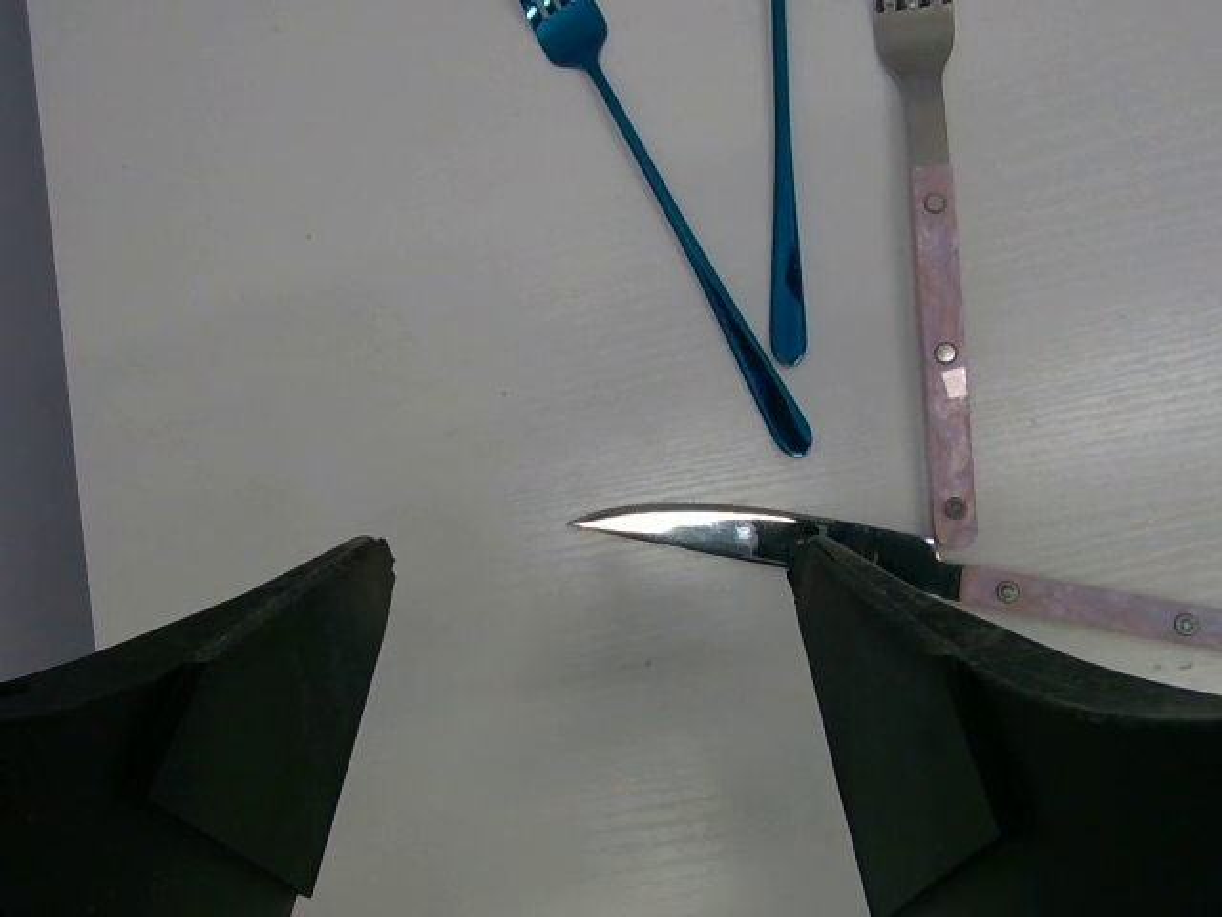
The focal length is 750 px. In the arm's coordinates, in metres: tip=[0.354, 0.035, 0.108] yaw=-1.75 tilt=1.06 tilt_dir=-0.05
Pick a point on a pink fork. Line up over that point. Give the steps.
Pink fork: pixel (936, 287)
Going straight down, the gripper lands at: (665, 562)
Offset right in the image ≈ 0.086 m
Offset up in the image ≈ 0.081 m
Image right, in the arm's axes = (cos(yaw), sin(yaw)) = (cos(-1.75), sin(-1.75)) = (-0.178, -0.984)
Image up, in the arm's axes = (-sin(yaw), cos(yaw)) = (0.984, -0.178)
Move = offset right · image right + offset up · image up = 0.086 · (-0.178, -0.984) + 0.081 · (0.984, -0.178) = (0.064, -0.099) m
Goal = tip + move = (0.354, 0.035) + (0.064, -0.099) = (0.418, -0.064) m
Distance to move = √(0.064² + (-0.099)²) = 0.118 m
Lined up before moving (within 0.02 m)? 0.118 ≥ 0.02, so no
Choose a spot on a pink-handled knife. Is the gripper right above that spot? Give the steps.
Pink-handled knife: pixel (707, 526)
Going straight down, the gripper lands at: (665, 562)
Offset right in the image ≈ 0.014 m
Offset up in the image ≈ 0.012 m
Image right, in the arm's axes = (cos(yaw), sin(yaw)) = (cos(-1.75), sin(-1.75)) = (-0.178, -0.984)
Image up, in the arm's axes = (-sin(yaw), cos(yaw)) = (0.984, -0.178)
Move = offset right · image right + offset up · image up = 0.014 · (-0.178, -0.984) + 0.012 · (0.984, -0.178) = (0.009, -0.016) m
Goal = tip + move = (0.354, 0.035) + (0.009, -0.016) = (0.363, 0.019) m
Distance to move = √(0.009² + (-0.016)²) = 0.018 m
Lined up (within 0.02 m)? 0.018 < 0.02, so yes
